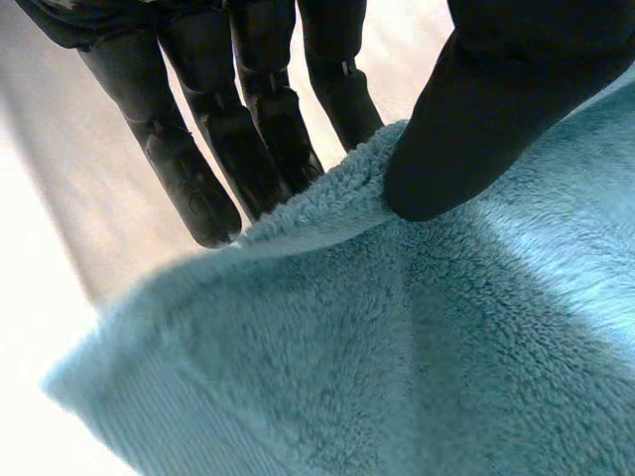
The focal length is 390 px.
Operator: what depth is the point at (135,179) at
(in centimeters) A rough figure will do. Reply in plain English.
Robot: From where the picture was taken, the point at (135,179) is about 71 cm away.
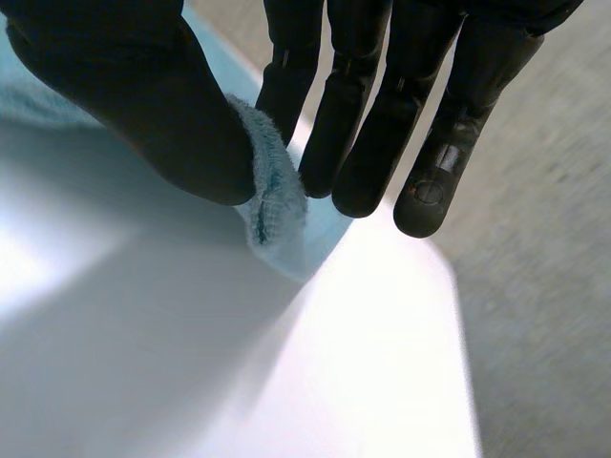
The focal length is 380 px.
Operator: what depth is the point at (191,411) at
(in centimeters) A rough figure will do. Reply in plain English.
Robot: From where the picture was taken, the point at (191,411) is about 17 cm away.
